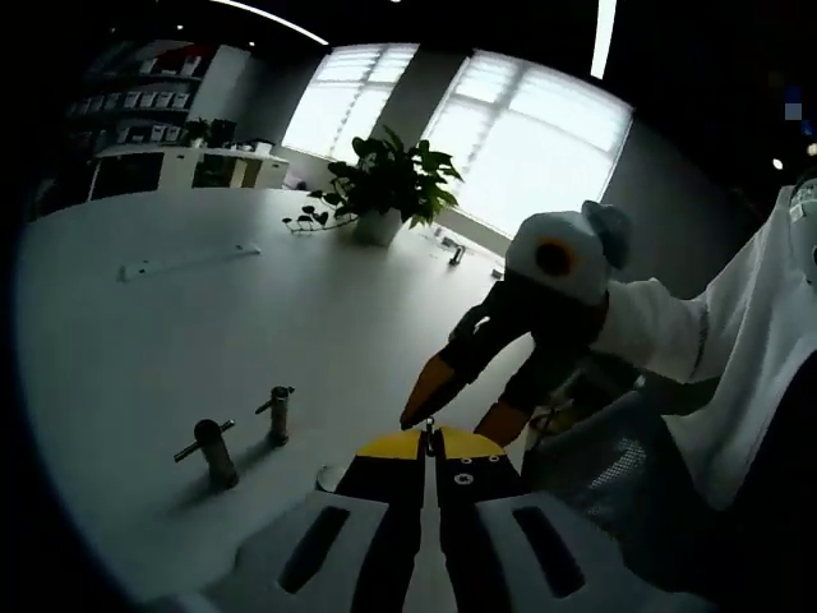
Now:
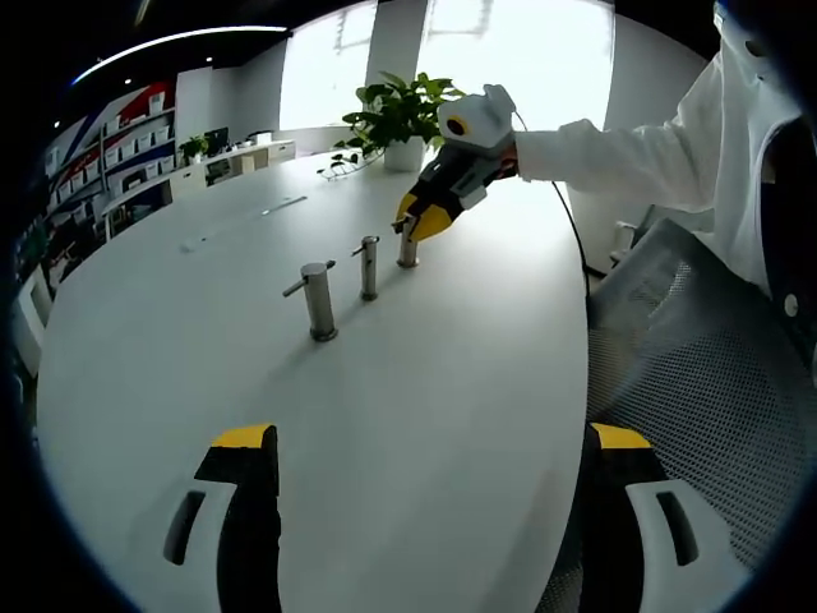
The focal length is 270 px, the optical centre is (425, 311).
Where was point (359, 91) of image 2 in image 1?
[356, 141]
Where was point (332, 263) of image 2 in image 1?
[230, 425]
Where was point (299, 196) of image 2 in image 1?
[253, 248]
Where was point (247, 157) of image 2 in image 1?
[241, 162]
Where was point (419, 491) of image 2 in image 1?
out of view
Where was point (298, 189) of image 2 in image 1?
[259, 235]
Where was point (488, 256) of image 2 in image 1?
hidden
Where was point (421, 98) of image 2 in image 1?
[415, 167]
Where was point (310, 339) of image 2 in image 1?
[211, 475]
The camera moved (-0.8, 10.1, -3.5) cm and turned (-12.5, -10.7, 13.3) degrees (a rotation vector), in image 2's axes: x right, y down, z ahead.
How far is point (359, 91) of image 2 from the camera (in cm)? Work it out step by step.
Match in image 1: (356, 141)
Lens distortion: too large to triangulate
Estimated depth ≈ 64.2 cm
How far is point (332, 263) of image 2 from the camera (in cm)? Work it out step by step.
Match in image 1: (230, 425)
Lens distortion: too large to triangulate
Estimated depth ≈ 19.9 cm
